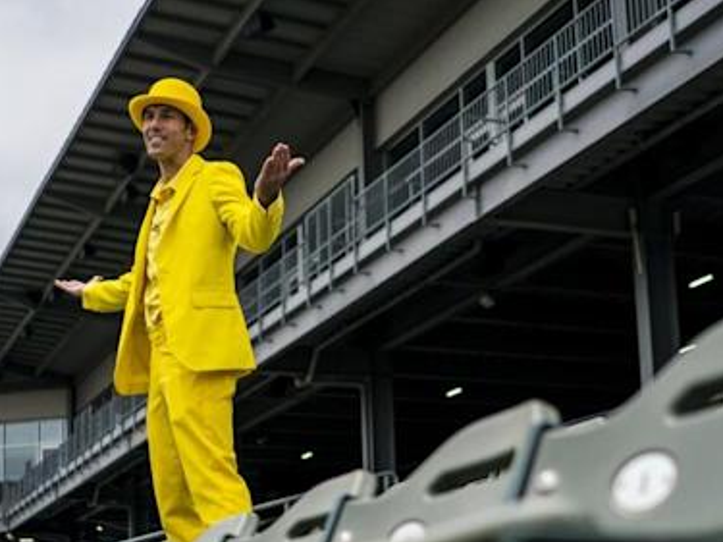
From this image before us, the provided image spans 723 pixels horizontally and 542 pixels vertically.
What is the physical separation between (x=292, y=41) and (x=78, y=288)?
1288 cm

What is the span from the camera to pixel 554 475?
1.69 m

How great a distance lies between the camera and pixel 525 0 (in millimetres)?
16268

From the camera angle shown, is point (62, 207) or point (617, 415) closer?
point (617, 415)

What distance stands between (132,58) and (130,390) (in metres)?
13.6

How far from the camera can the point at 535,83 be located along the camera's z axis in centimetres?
1353

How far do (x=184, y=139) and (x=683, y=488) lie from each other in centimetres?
463

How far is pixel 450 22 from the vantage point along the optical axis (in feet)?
58.9

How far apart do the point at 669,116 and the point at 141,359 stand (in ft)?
21.8

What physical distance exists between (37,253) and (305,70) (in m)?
9.72

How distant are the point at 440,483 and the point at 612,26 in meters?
11.0

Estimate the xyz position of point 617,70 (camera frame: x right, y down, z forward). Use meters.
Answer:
(2.15, -1.67, 11.18)

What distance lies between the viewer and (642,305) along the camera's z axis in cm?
1277

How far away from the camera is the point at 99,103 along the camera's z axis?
20.0m

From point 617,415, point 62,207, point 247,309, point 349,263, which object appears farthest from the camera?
point 62,207

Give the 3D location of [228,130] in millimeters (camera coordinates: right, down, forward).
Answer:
(-2114, -2224, 21622)

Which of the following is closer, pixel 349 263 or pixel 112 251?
pixel 349 263

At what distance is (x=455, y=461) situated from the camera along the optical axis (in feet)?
6.32

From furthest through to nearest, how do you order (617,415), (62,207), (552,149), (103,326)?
(103,326) > (62,207) > (552,149) > (617,415)

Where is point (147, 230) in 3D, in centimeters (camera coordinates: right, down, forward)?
(-93, -17, 587)

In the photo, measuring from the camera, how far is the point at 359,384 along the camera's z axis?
750 inches

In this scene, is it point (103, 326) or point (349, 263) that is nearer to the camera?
point (349, 263)

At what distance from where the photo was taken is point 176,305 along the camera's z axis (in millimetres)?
5384
